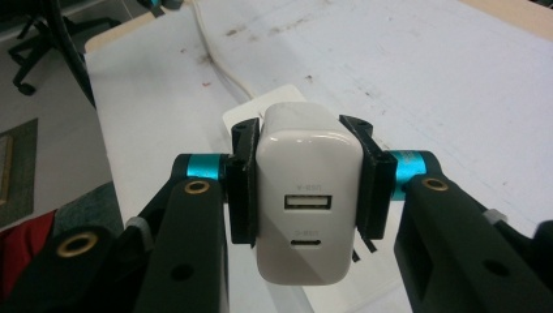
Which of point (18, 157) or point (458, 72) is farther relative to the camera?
point (18, 157)

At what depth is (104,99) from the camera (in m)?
0.401

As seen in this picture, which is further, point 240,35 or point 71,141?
point 71,141

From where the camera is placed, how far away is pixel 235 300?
225mm

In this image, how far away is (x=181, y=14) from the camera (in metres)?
0.499

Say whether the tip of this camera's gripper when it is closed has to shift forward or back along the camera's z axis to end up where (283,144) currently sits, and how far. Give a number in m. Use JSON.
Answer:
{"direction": "back", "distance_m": 0.027}

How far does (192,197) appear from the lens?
72 mm

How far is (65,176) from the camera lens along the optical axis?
1.237 metres

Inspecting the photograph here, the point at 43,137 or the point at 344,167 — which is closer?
the point at 344,167

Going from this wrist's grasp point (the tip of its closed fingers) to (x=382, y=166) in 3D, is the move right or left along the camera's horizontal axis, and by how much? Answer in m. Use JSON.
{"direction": "right", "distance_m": 0.022}

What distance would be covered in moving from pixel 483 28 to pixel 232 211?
16.49 inches

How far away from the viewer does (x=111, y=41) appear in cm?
48.8

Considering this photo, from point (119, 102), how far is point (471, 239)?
431 mm

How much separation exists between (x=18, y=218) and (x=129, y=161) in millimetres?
1227

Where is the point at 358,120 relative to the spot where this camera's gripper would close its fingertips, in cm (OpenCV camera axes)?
(2.6, -2.2, 0.7)

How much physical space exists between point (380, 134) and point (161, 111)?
0.269m

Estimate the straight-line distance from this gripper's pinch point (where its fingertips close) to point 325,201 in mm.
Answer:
24

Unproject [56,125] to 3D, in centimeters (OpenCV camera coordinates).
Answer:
(-112.5, -15.5, 144.2)

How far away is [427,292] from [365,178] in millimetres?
35

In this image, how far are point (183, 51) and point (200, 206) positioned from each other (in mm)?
420

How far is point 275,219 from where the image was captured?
0.094m

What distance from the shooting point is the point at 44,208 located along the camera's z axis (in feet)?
3.799

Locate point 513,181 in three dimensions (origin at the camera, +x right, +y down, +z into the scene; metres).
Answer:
(0.202, 0.022, 0.239)

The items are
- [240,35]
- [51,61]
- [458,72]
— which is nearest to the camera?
[458,72]

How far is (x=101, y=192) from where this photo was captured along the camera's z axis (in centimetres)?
42.1

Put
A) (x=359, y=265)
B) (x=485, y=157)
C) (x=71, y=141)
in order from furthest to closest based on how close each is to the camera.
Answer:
(x=71, y=141)
(x=485, y=157)
(x=359, y=265)

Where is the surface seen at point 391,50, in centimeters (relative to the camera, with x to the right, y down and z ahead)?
(14.6, -13.4, 35.7)
